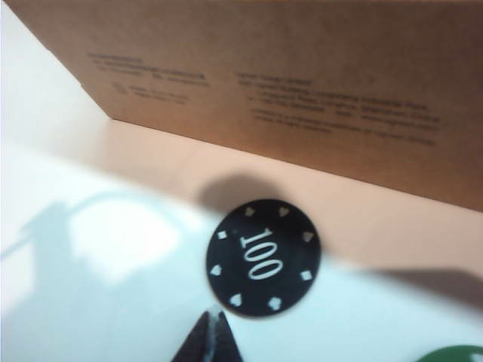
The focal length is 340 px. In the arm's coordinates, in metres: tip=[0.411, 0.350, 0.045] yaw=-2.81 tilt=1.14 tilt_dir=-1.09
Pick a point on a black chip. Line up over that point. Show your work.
Black chip: at (264, 253)
Where the gripper would land: (227, 320)
Offset right in the image ≈ 0.012 m
Offset up in the image ≈ 0.019 m
Image right, in the arm's axes = (cos(yaw), sin(yaw)) = (cos(-2.81), sin(-2.81)) = (-0.946, -0.326)
Image up, in the arm's axes = (-sin(yaw), cos(yaw)) = (0.326, -0.946)
Move = offset right × image right + offset up × image up = 0.012 × (-0.946, -0.326) + 0.019 × (0.326, -0.946) = (-0.005, -0.022) m
New position = tip + move = (0.411, 0.350) + (-0.005, -0.022) = (0.406, 0.328) m
Length of the move = √((-0.005)² + (-0.022)²) = 0.023 m
Lined up before the move (within 0.02 m)? 0.023 ≥ 0.02, so no
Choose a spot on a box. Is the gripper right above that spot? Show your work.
Box: at (363, 90)
Where the gripper would land: (227, 320)
Offset right in the image ≈ 0.048 m
Offset up in the image ≈ 0.043 m
Image right, in the arm's axes = (cos(yaw), sin(yaw)) = (cos(-2.81), sin(-2.81)) = (-0.946, -0.326)
Image up, in the arm's axes = (-sin(yaw), cos(yaw)) = (0.326, -0.946)
Move = offset right × image right + offset up × image up = 0.048 × (-0.946, -0.326) + 0.043 × (0.326, -0.946) = (-0.031, -0.056) m
New position = tip + move = (0.411, 0.350) + (-0.031, -0.056) = (0.380, 0.294) m
Length of the move = √((-0.031)² + (-0.056)²) = 0.064 m
Lined up (within 0.02 m)? 0.064 ≥ 0.02, so no
